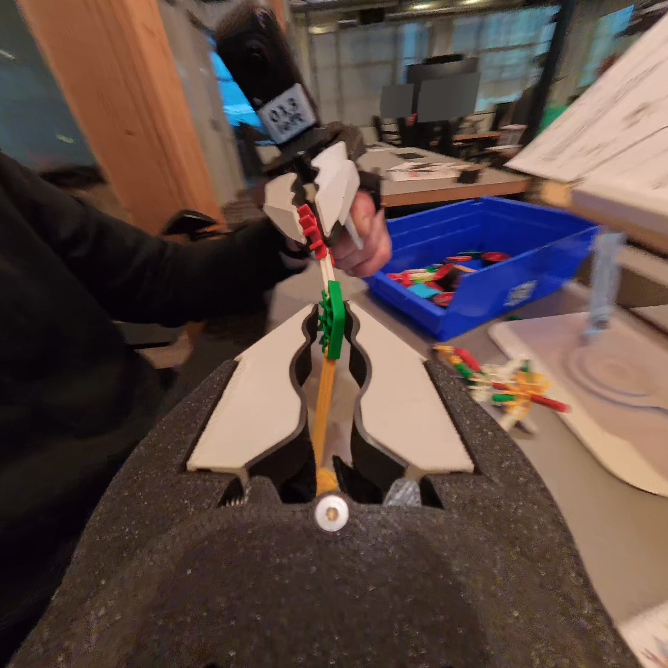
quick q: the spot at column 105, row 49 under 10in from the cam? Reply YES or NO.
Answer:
NO.
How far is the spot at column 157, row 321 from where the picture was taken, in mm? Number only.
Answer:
433
